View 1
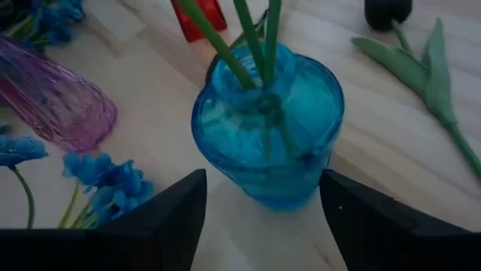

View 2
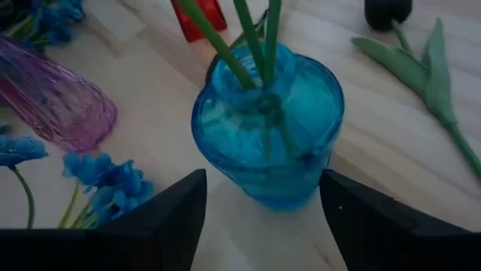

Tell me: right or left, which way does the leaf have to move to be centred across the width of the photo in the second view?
left
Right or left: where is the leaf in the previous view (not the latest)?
right
